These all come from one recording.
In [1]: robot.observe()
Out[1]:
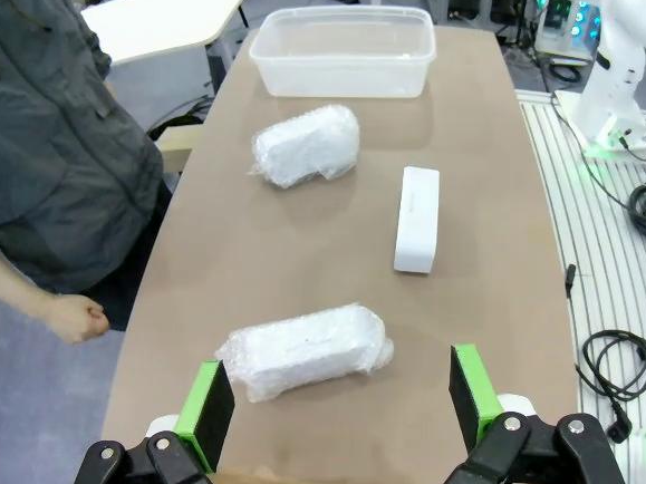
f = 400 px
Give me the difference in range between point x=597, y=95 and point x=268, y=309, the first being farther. Roughly 7.6 in.
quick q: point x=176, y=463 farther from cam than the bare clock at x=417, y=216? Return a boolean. False
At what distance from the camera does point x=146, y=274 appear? Looks like 22.1 in.
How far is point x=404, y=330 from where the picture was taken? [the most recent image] 18.9 in.
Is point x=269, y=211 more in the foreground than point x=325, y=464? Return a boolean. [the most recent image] False
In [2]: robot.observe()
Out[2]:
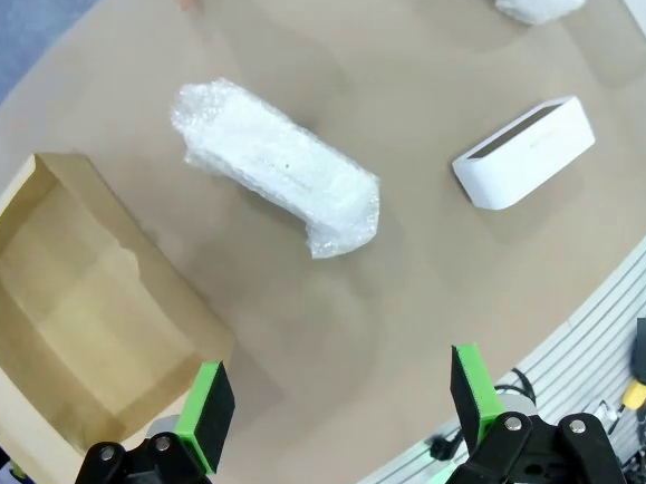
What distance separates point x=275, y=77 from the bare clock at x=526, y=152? Around 9.1 in, point to point.
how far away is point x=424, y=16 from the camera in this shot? About 13.8 in from the camera.
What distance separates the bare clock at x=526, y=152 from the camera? 12.1 in from the camera.
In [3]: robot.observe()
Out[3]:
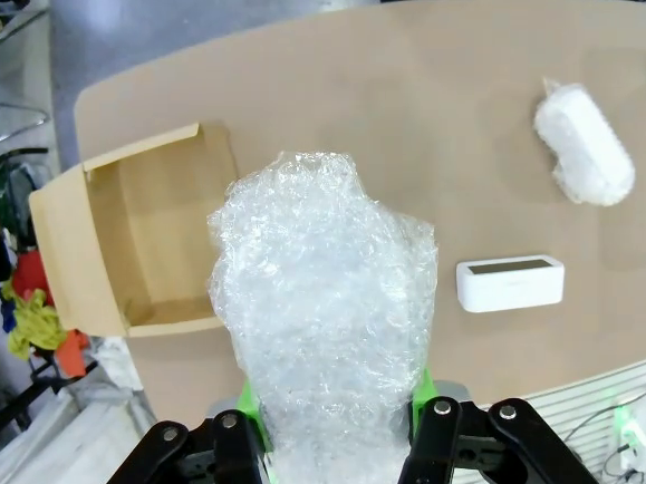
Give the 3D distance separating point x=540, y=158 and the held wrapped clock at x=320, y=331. Around 19.6 in, point to point.
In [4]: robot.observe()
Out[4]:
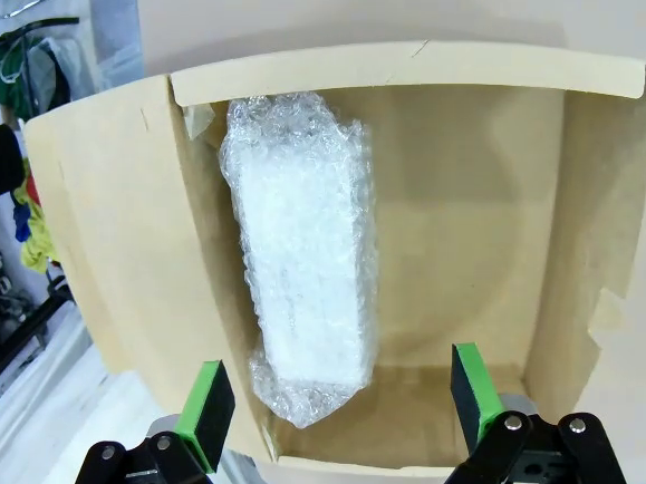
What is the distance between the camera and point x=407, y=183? Looks like 9.0 in.
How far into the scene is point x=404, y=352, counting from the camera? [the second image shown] That's 15.9 in.
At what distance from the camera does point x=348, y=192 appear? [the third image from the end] The depth is 11.6 in.
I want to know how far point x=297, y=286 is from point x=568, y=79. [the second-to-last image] Around 21.5 in.
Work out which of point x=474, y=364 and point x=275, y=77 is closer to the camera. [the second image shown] Point x=474, y=364 is nearer.
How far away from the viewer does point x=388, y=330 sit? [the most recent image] Looks like 11.0 in.
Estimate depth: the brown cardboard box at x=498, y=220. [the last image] I'd say 9.0 in.
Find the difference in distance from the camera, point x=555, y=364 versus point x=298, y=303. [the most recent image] Point x=555, y=364 is farther by 1.1 in.
